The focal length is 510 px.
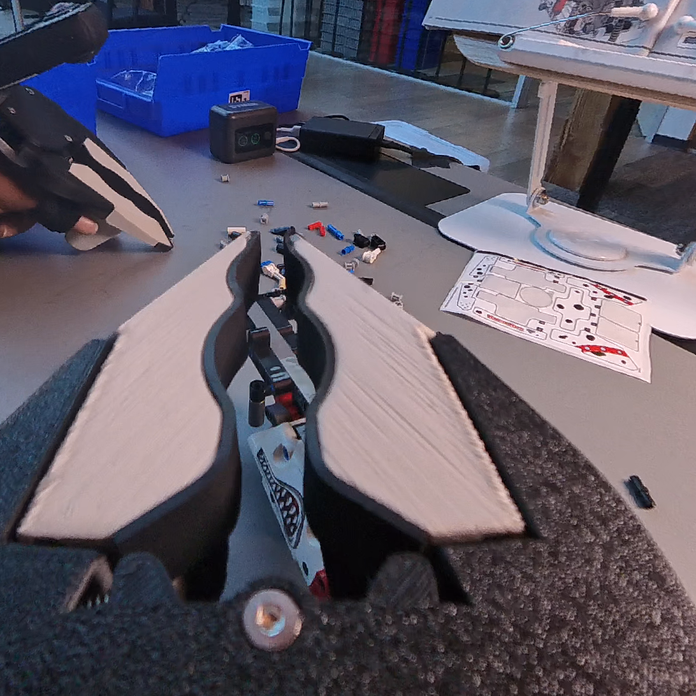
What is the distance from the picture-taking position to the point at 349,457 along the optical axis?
76 millimetres

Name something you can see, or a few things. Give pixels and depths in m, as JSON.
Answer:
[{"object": "lego model", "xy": [276, 366], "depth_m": 0.226}]

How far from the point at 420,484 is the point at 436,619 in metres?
0.019

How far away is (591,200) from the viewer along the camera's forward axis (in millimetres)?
2061

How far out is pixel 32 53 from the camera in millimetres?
277

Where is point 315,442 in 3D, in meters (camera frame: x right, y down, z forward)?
(-0.006, 0.013, 0.078)

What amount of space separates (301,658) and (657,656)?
0.037 metres

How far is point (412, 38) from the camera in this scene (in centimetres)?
460.4

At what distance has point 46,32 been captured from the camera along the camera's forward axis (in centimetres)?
27.2

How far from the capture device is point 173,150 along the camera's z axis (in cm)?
59.0

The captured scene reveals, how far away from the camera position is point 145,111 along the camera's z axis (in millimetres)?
601

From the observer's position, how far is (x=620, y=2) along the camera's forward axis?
0.368 metres

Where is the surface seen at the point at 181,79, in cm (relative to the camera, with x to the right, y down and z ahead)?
(-21.2, -34.2, 59.0)
